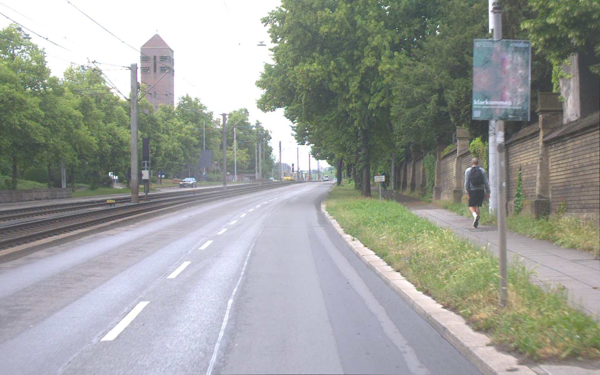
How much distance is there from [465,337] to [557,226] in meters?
12.4

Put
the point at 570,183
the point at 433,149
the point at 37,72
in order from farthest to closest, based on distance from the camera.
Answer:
the point at 37,72
the point at 433,149
the point at 570,183

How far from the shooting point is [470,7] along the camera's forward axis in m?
48.7

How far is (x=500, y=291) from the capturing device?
11546 mm

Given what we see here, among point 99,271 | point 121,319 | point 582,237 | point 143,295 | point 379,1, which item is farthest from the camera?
point 379,1

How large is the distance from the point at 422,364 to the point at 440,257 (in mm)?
8393

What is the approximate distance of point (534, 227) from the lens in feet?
78.8

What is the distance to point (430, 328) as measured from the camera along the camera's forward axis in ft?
36.0

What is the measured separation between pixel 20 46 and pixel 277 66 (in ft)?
56.0

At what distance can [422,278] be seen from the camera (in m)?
14.6

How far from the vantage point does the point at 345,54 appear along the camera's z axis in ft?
190

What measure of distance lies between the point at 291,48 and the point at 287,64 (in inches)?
68.1

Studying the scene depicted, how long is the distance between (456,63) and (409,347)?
134ft

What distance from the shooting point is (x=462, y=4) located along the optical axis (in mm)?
50062

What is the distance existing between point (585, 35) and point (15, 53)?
54540 millimetres

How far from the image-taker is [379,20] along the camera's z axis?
56145 mm

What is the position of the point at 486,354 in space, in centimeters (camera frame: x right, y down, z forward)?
(157, 142, 892)

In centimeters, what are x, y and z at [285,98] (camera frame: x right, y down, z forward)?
(-68, -474, 5975)

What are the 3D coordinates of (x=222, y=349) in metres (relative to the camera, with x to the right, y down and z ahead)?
(-0.68, 1.49, 9.68)

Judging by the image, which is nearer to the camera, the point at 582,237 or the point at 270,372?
the point at 270,372

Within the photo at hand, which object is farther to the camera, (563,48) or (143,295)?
(563,48)

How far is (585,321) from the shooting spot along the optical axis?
32.3ft

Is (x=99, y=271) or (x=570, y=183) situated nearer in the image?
(x=99, y=271)
